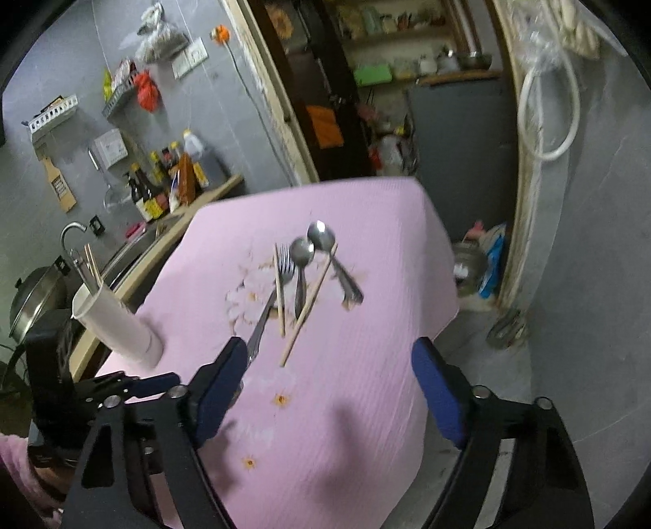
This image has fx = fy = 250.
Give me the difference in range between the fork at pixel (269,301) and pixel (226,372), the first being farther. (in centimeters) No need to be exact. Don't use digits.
twenty-one centimetres

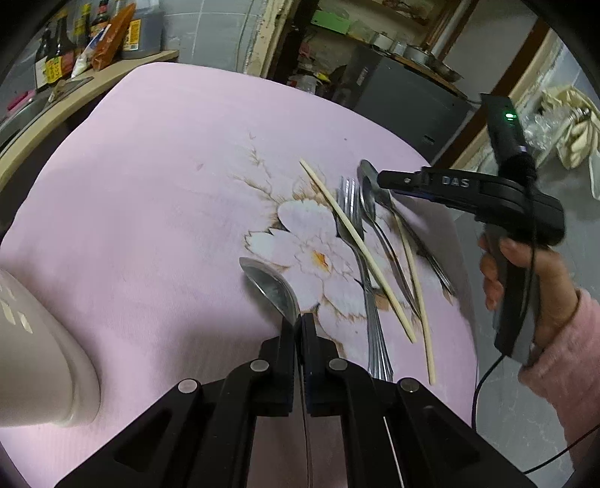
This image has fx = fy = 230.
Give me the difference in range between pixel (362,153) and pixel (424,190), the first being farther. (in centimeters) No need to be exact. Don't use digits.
ten centimetres

